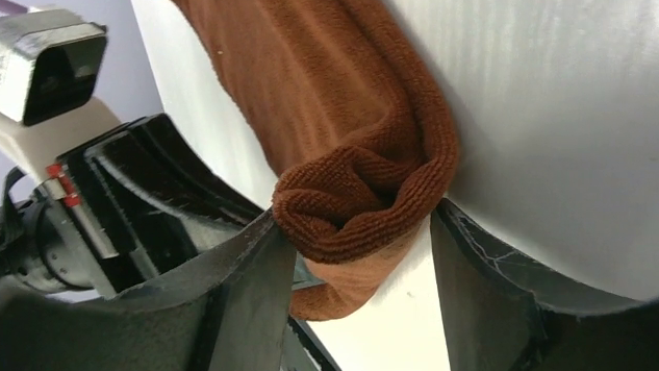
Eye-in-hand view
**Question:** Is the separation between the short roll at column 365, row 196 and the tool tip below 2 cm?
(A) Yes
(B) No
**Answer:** A

